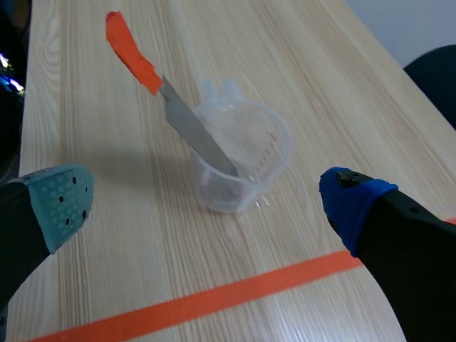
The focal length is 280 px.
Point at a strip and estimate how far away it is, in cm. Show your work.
Location: (132, 324)
Edges: (194, 293), (201, 316)
Size in the image = √((201 − 194)² + (316 − 293)²) = 24 px
True size ≈ 1.9 cm
Distance = focal length × true size / size in the image = 280 × 1.9 / 24 = 22.2 cm
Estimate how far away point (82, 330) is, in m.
0.212
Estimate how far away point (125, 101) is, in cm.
33.9
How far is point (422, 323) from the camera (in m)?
0.070
